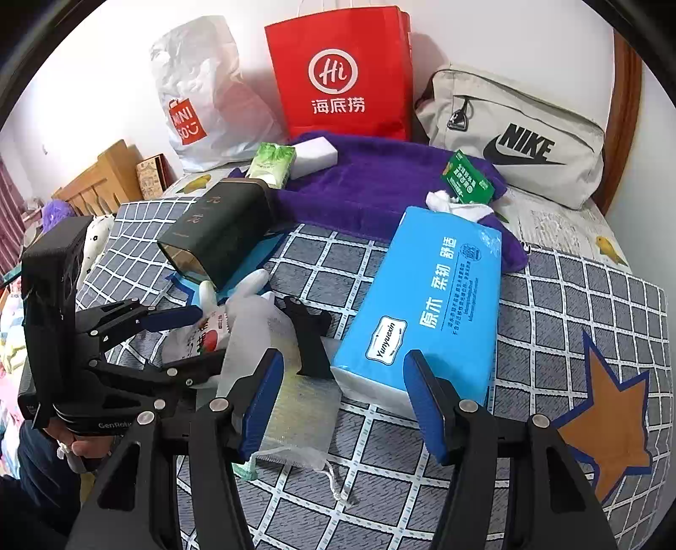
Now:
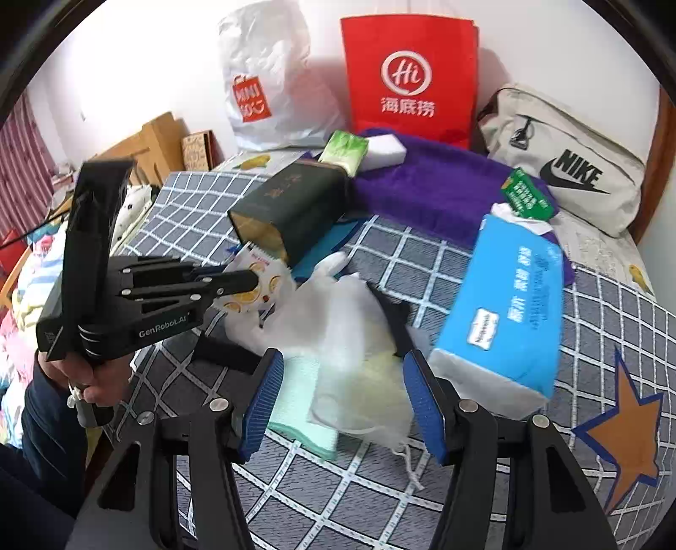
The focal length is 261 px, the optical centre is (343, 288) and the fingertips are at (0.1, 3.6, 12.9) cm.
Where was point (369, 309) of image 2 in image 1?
[278, 327]
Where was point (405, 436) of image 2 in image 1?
[325, 453]
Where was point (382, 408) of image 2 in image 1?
[288, 428]
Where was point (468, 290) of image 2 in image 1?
[375, 295]
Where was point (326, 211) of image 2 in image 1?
[250, 227]
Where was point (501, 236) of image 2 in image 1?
[422, 229]
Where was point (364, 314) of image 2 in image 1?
[272, 334]
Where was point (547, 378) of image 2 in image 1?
[477, 385]
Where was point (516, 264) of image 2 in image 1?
[438, 258]
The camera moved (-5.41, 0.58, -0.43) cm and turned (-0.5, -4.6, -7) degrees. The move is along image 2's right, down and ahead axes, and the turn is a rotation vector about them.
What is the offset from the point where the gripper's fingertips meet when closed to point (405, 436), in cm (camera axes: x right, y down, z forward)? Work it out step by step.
In image 1: (325, 453)
Lens distortion: too large to triangulate
Depth by eye ≈ 15.1 cm
Right of the camera ≈ 4.1 cm
Down from the camera ≈ 9.9 cm
Offset = (right, down, depth) - fingertips = (4.1, 9.9, 15.1) - (0.1, 3.6, 12.9) = (4.0, 6.3, 2.2) cm
Between the fingers? no
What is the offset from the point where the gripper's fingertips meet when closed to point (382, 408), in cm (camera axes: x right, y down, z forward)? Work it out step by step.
In image 1: (288, 428)
Lens distortion: too large to triangulate
Depth by eye ≈ 14.2 cm
Right of the camera ≈ 2.3 cm
Down from the camera ≈ 7.2 cm
Offset = (right, down, depth) - fingertips = (2.3, 7.2, 14.2) - (0.1, 3.6, 12.9) = (2.2, 3.6, 1.3) cm
Between the fingers? no
